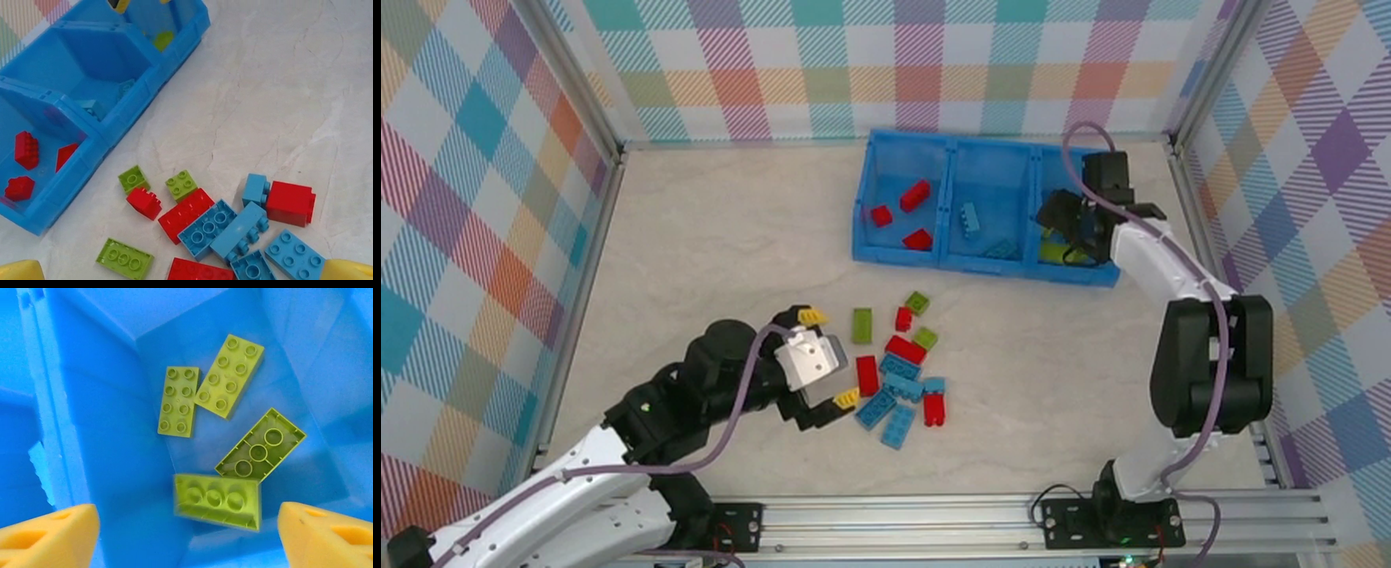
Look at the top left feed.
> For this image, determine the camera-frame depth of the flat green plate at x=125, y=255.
31.8 cm
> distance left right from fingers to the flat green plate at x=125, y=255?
6.3 cm left
